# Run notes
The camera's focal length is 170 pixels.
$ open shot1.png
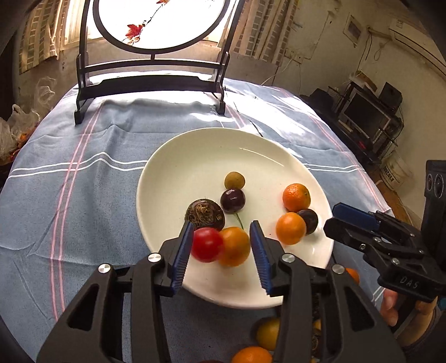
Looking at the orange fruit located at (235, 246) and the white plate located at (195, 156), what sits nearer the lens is the orange fruit.
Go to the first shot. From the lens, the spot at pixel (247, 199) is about 22.9 centimetres away.
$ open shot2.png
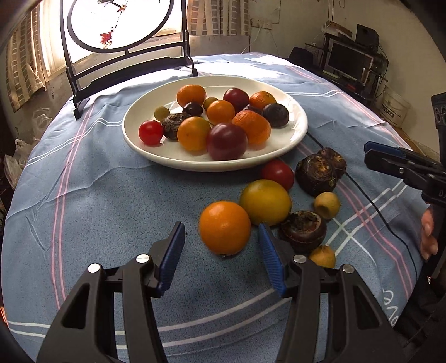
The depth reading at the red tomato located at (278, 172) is 14.5 centimetres.
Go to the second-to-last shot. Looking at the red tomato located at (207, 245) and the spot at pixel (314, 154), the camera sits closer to the red tomato located at (207, 245).
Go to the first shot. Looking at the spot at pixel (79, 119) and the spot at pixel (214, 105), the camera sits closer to the spot at pixel (79, 119).
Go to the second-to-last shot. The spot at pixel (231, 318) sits 13.0 centimetres from the camera.
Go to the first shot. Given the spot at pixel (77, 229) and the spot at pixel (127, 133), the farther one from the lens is the spot at pixel (127, 133).
